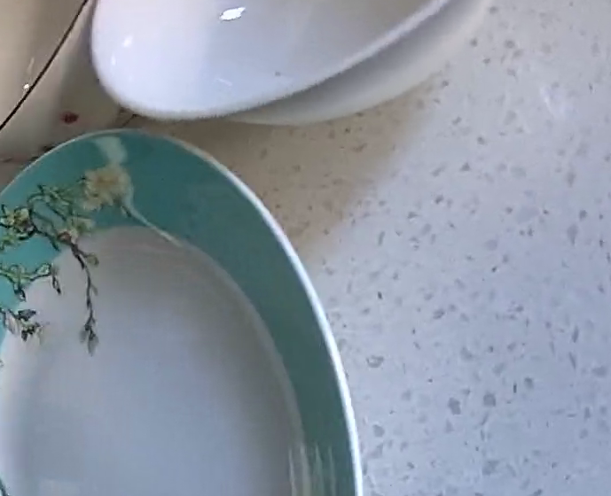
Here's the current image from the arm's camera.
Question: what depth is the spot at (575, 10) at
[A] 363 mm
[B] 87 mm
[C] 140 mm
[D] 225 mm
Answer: C

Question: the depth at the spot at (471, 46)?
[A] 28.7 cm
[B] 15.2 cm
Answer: B

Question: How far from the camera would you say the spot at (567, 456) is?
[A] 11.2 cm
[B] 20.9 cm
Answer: A

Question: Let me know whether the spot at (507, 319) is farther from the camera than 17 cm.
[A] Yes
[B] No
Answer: B

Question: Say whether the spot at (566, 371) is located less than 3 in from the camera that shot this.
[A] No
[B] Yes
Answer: A

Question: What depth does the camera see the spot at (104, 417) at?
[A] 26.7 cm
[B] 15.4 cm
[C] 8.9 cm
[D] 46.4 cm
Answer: B

